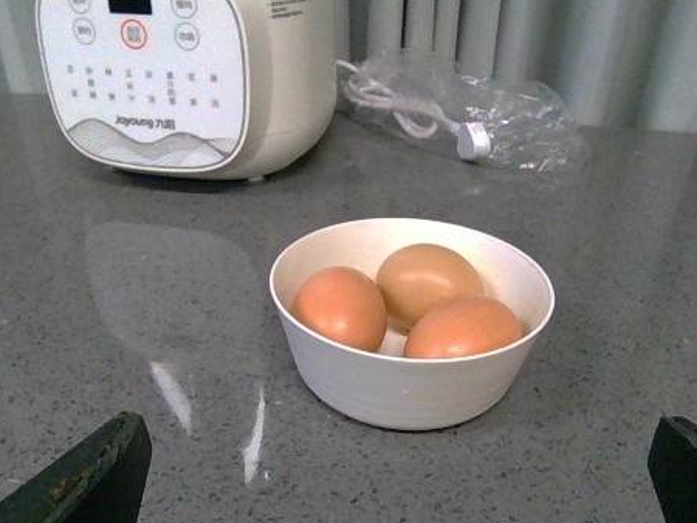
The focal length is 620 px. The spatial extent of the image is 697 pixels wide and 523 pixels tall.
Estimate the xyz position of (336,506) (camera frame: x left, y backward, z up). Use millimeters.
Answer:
(4, -214, -87)

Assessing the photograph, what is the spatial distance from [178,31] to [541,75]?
0.427 m

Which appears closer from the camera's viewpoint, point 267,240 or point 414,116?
point 267,240

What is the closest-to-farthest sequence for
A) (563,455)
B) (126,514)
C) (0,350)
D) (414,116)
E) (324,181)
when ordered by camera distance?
(126,514)
(563,455)
(0,350)
(324,181)
(414,116)

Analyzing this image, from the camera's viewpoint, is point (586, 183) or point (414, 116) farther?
point (414, 116)

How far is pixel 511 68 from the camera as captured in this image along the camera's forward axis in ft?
2.174

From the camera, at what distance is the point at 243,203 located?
45.5 cm

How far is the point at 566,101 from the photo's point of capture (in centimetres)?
68.7

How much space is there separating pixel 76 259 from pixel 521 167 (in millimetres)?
364

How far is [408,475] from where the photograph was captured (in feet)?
0.747

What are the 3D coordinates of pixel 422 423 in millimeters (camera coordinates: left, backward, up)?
(-29, -240, -64)

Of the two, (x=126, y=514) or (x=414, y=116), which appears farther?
(x=414, y=116)

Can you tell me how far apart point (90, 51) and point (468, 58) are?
393mm

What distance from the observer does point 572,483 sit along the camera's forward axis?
22.7cm

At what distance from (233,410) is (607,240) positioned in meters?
0.285

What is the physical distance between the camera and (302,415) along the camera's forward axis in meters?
0.256

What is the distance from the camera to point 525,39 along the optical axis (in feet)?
2.118

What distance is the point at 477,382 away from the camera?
22.7 centimetres

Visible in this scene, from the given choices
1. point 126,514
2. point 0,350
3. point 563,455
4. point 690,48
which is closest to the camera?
point 126,514

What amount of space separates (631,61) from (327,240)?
0.511 meters

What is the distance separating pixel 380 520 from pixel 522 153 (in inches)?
15.61

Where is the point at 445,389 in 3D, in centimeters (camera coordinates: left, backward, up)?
(-3.5, -22.5, -4.7)

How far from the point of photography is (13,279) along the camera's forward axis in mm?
350
